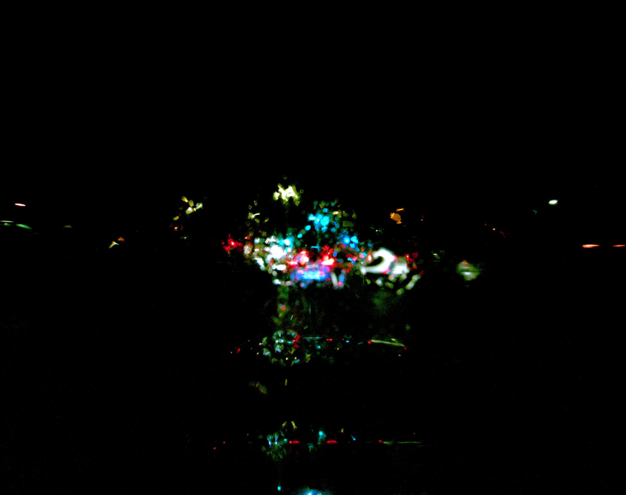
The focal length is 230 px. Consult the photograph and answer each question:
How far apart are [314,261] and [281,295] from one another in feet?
5.11

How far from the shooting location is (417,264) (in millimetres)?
8919

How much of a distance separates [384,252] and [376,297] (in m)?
1.72

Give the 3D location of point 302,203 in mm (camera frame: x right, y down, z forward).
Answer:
(-4646, -13403, 74526)

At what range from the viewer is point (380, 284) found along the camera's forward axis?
29.2ft

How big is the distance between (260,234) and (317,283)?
8.38 ft

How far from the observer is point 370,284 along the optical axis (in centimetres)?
894

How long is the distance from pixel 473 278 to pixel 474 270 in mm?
299

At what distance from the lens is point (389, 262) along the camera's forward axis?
889cm

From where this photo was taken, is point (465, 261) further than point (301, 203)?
No

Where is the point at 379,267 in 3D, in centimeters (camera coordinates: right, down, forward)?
(237, 80, 893)

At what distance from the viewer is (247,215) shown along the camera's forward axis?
6634 millimetres

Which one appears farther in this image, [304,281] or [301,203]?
[301,203]

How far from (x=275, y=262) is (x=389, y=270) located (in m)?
15.3

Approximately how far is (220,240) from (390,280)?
6.11 meters

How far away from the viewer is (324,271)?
8066 mm

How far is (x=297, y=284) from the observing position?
8046 mm

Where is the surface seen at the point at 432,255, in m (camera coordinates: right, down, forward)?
(4.33, 0.34, 8.78)

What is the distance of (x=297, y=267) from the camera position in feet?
26.3

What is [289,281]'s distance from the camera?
26.4 feet
